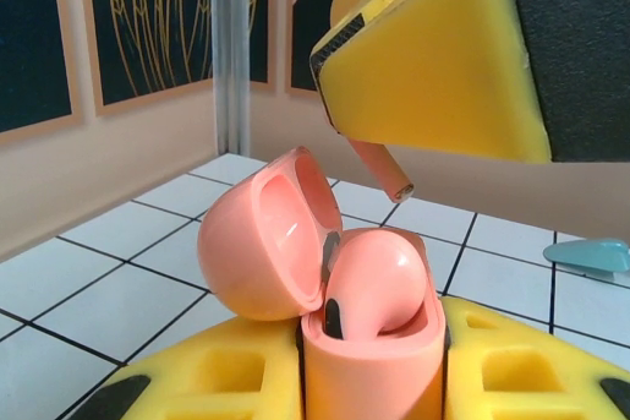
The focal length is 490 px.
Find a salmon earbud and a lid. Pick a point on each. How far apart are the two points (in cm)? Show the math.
Salmon earbud: at (376, 288), depth: about 6.8 cm
Lid: at (264, 233), depth: about 6.3 cm
Difference in the image plane: about 1.7 cm
Depth difference = 6.8 - 6.3 = 0.5 cm
Straight-line distance = sqrt(difference in the image plane^2 + depth difference^2) = sqrt(1.7^2 + 0.5^2) = 1.8 cm
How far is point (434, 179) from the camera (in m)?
0.715
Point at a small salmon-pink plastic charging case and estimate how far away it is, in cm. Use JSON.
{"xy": [376, 388], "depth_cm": 6.2}
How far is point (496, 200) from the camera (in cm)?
69.1
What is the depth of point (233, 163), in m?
0.732
